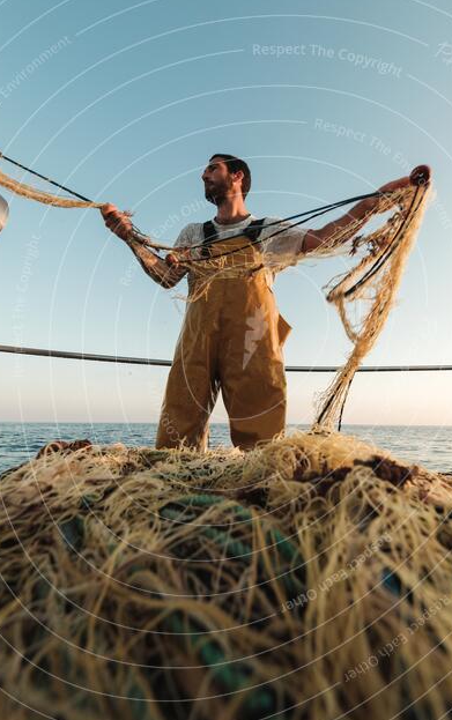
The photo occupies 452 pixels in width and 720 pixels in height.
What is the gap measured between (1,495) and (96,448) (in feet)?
1.26

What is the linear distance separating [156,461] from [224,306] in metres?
1.51

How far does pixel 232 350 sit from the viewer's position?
8.39 ft

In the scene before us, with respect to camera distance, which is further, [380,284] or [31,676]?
[380,284]

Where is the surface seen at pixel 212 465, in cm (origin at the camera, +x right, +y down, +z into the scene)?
(-3, 27, 108)

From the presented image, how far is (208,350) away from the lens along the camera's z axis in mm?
2561

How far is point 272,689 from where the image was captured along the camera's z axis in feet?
1.44

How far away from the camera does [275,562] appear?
1.92 feet

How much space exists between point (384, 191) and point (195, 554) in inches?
76.6

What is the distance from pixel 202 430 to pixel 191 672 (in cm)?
212

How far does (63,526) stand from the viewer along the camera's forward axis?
711 millimetres

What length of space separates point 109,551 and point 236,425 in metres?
1.88

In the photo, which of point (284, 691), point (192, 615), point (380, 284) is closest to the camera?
point (284, 691)

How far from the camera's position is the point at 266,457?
902 mm

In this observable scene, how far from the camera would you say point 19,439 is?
67.5ft

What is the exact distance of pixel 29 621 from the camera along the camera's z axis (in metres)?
0.55

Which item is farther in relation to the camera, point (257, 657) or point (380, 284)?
point (380, 284)

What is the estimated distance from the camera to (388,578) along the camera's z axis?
0.54m

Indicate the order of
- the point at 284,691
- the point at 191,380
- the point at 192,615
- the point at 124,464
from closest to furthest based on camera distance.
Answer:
the point at 284,691 < the point at 192,615 < the point at 124,464 < the point at 191,380

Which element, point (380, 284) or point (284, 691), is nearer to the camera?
point (284, 691)

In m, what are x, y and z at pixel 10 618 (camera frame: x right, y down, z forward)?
(-0.27, 0.33, 0.55)

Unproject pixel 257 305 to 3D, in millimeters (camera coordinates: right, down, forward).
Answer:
(194, -328, 2583)

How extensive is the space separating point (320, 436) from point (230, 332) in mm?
1617
